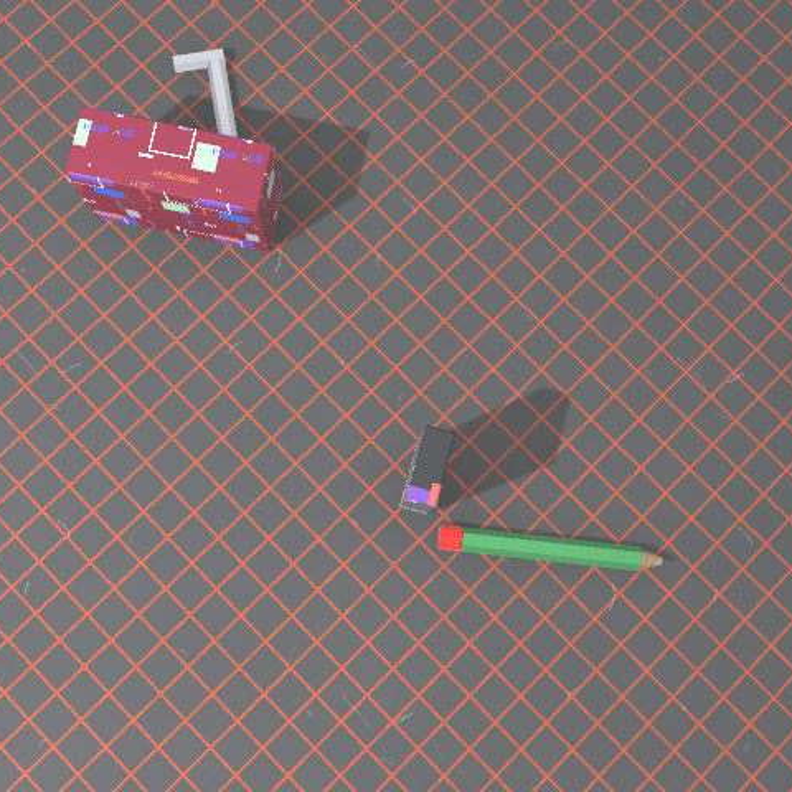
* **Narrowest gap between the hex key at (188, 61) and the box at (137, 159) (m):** 0.004
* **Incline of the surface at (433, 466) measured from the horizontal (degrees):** 0
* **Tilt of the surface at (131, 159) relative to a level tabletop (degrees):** 0
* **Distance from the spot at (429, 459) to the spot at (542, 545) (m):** 0.086
